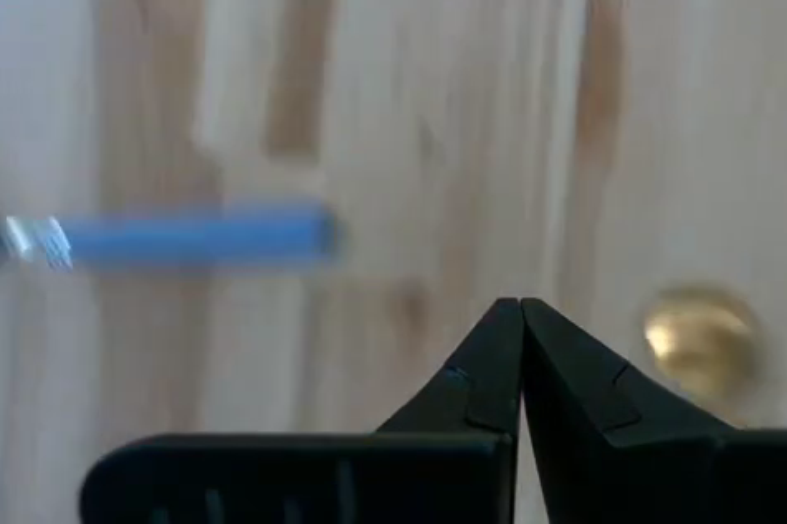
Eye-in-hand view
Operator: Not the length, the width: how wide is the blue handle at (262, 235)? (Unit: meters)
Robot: ~0.018 meters.
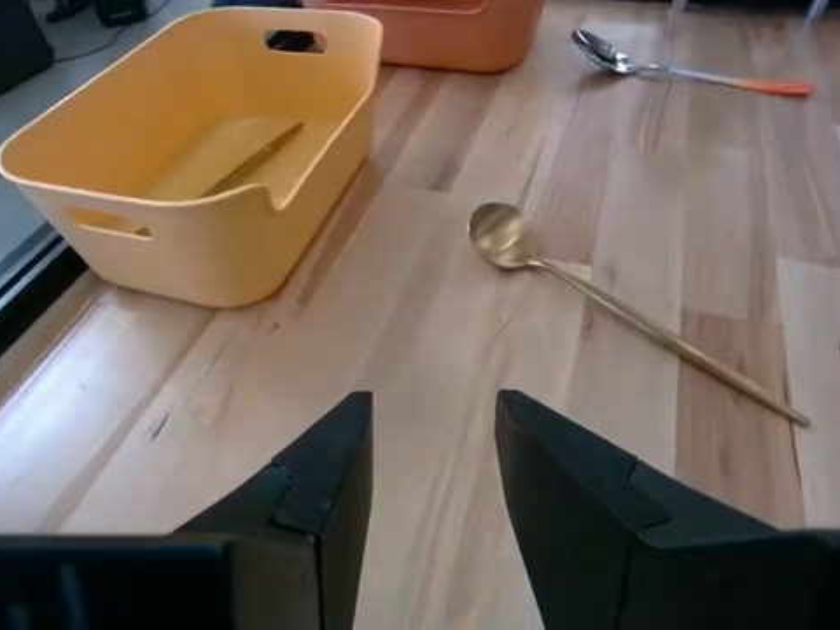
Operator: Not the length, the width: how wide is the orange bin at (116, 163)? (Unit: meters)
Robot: ~0.208 meters.
